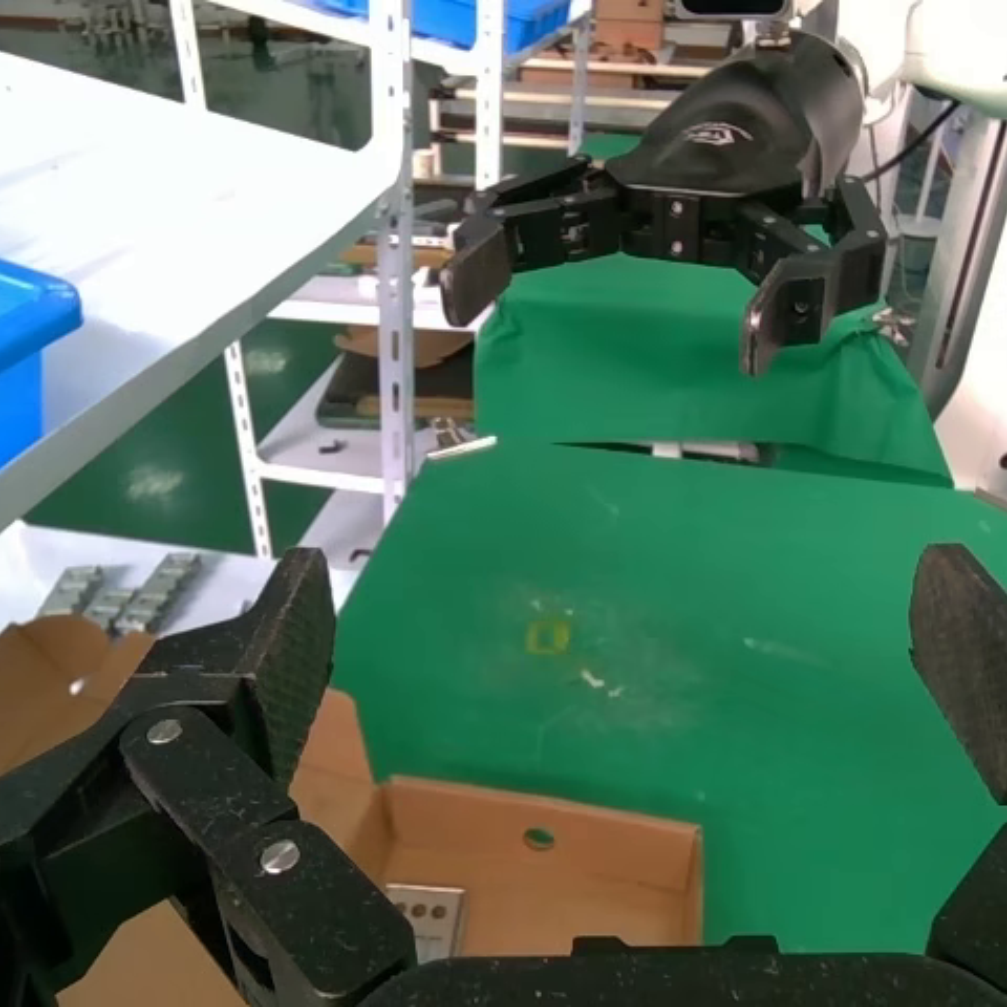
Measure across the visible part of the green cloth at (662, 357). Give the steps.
Actual size ≈ 62.5 cm
Edges: (479, 339), (913, 383)
Size in the image = √((913 − 479)² + (383 − 339)²) = 436 px
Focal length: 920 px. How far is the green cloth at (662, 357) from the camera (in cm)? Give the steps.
Distance = focal length × actual size ÷ size in the image = 920 × 62.5 ÷ 436 = 131.9 cm
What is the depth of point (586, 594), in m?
0.721
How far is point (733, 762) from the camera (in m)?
0.586
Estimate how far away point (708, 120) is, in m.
0.351
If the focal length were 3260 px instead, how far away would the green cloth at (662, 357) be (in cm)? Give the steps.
Distance = focal length × actual size ÷ size in the image = 3260 × 62.5 ÷ 436 = 467.3 cm
